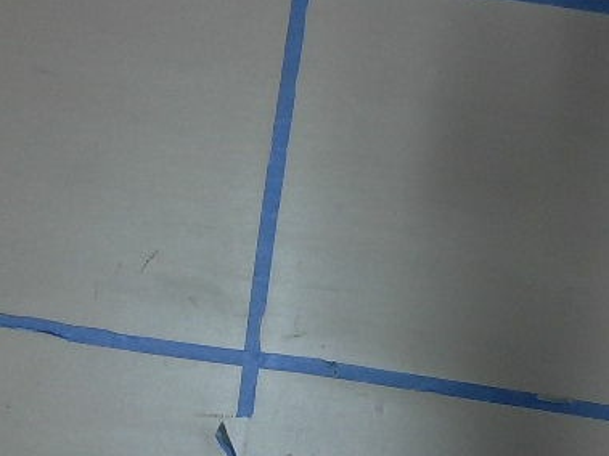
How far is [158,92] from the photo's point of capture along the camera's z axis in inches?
17.67

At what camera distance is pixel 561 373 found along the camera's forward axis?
1.450 ft

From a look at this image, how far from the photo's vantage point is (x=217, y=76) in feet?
1.458

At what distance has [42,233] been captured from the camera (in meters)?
0.465

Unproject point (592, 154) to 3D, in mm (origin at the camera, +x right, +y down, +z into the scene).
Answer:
(169, -43, 426)

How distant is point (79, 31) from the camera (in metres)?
0.450

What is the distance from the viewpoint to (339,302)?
17.77 inches

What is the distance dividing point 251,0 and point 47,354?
24.9 cm

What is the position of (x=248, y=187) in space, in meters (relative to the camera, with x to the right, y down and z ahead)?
(-0.033, -0.025, 0.450)

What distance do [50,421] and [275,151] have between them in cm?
22.0

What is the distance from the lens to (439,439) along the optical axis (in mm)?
454

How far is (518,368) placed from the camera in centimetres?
44.4

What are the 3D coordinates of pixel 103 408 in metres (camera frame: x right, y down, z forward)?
(-0.124, 0.112, 0.474)

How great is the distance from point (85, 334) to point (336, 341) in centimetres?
15.4

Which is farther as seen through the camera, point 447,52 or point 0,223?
point 0,223

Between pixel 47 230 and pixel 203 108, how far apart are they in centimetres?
12.1

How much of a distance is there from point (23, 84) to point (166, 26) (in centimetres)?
9.3

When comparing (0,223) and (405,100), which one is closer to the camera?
(405,100)

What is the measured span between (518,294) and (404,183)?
96mm

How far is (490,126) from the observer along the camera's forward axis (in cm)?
43.1

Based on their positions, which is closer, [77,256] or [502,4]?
[502,4]
